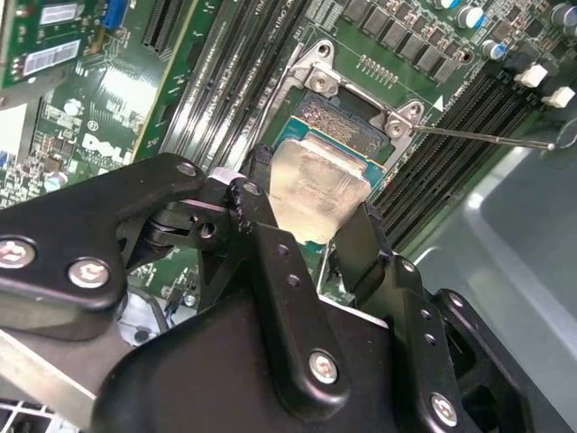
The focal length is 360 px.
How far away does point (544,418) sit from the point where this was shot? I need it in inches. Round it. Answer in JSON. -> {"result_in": 3}
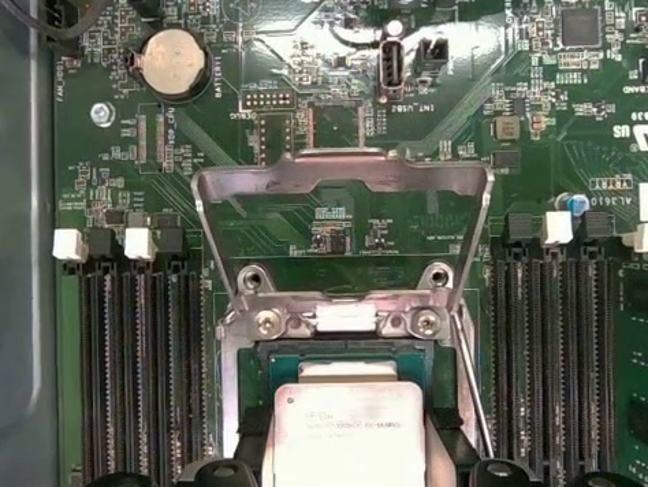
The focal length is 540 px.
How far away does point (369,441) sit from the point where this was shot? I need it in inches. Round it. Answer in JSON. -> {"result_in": 6}
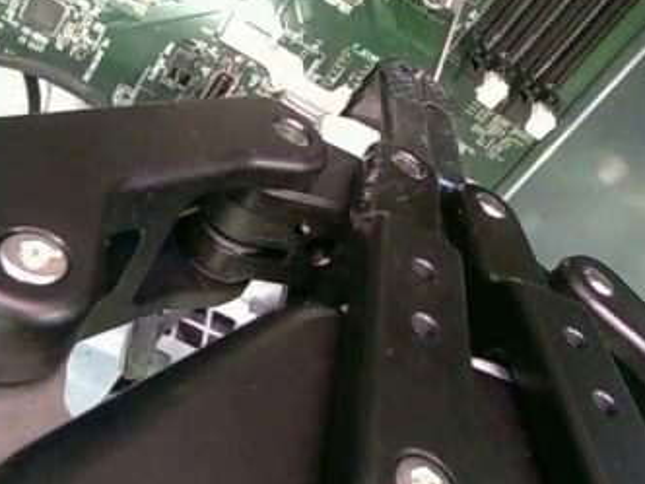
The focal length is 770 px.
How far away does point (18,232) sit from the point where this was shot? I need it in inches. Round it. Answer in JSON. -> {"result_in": 3}
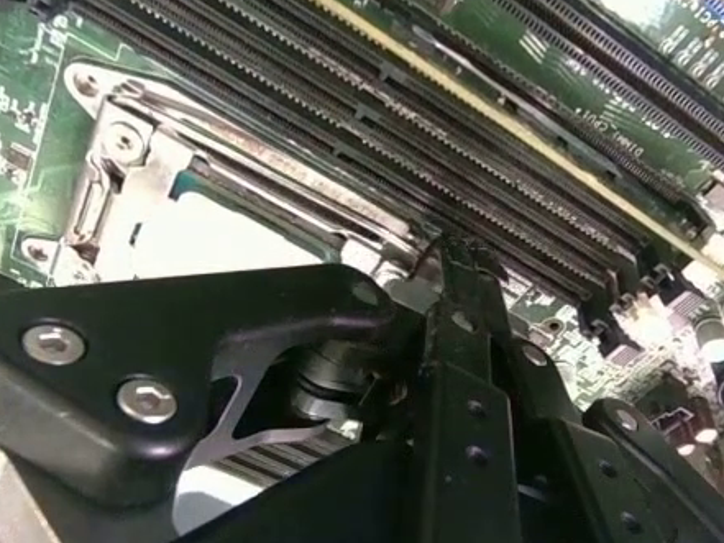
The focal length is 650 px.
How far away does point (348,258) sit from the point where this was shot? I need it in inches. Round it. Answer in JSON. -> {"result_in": 6}
